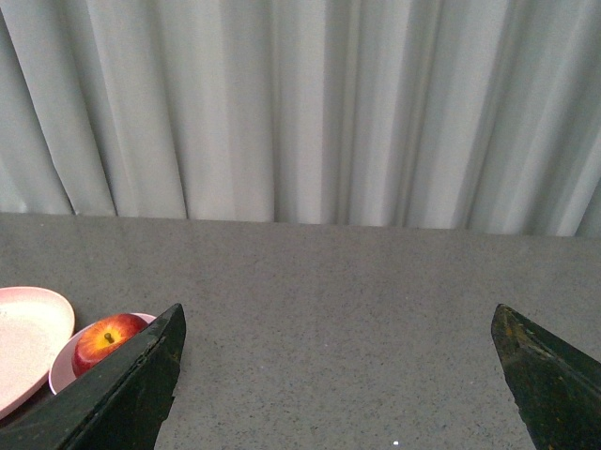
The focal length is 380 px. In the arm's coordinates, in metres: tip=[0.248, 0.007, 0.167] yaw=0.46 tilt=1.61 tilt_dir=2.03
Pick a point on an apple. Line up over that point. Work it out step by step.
Apple: pixel (107, 335)
Spot straight below the gripper: below the image
Error right in the image: about -0.208 m
Error up in the image: about 0.206 m
Image right, in the arm's axes = (cos(yaw), sin(yaw)) = (cos(0.46), sin(0.46)) = (0.896, 0.444)
Image up, in the arm's axes = (-sin(yaw), cos(yaw)) = (-0.444, 0.896)
Move = error right * image right + error up * image up = -0.208 * (0.896, 0.444) + 0.206 * (-0.444, 0.896) = (-0.278, 0.092) m
Goal = tip + move = (0.248, 0.007) + (-0.278, 0.092) = (-0.030, 0.099) m
Distance to move = sqrt((-0.278)^2 + 0.092^2) = 0.293 m
Lined up before the move (within 0.02 m)? 0.293 >= 0.02, so no
